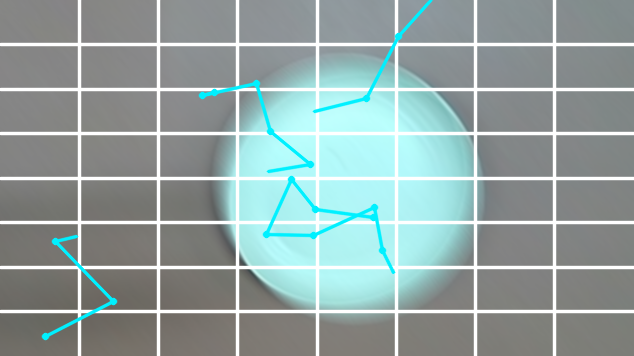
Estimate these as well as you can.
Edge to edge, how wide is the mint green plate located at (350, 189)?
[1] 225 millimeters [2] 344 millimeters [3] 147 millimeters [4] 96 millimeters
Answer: 1
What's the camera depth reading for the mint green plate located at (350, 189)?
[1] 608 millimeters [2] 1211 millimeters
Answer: 1
